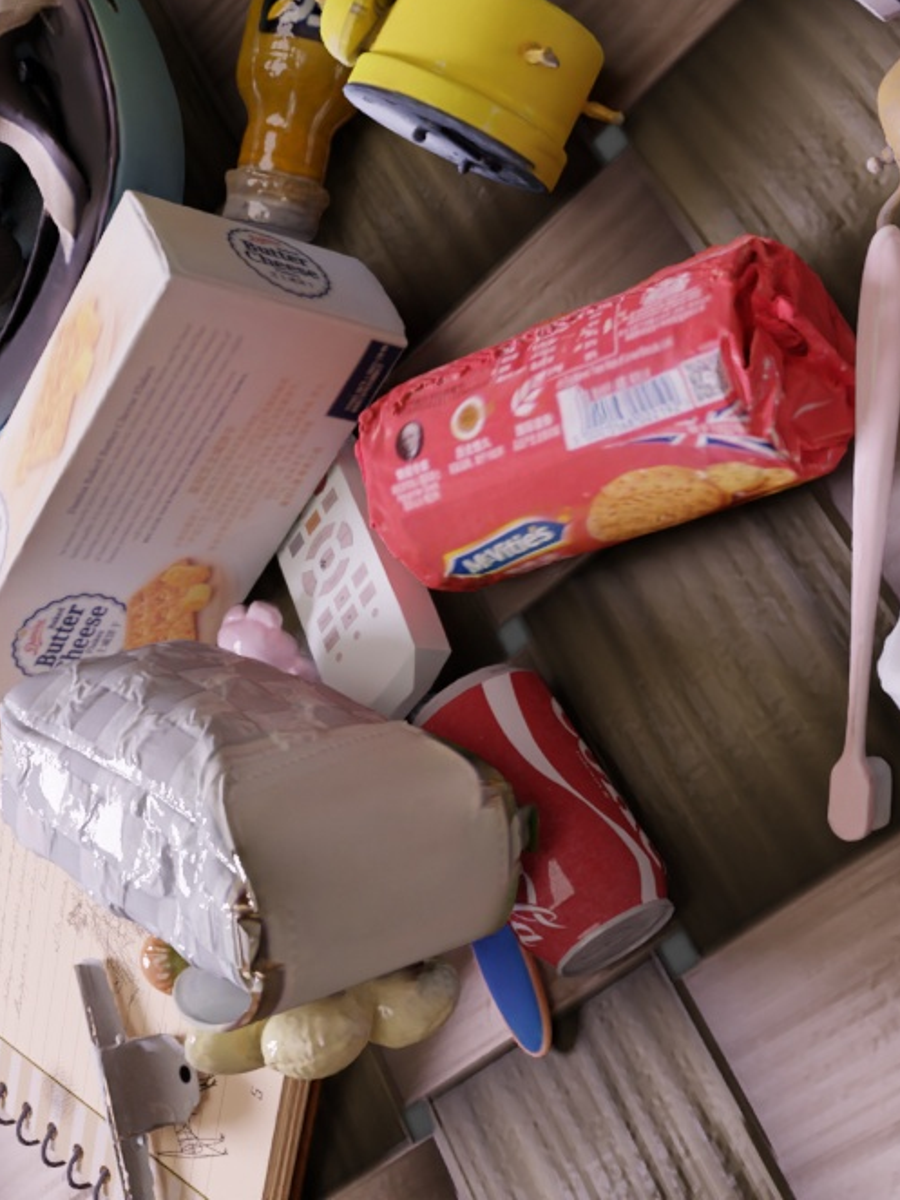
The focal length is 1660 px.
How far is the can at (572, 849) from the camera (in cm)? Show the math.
Edges: (462, 676), (624, 958)
Real size ≈ 10.8 cm
Size in the image = √((624 - 462)² + (958 - 676)²) = 325 px
Distance from the camera = focal length · real size / size in the image = 1660 · 10.8 / 325 = 55.2 cm
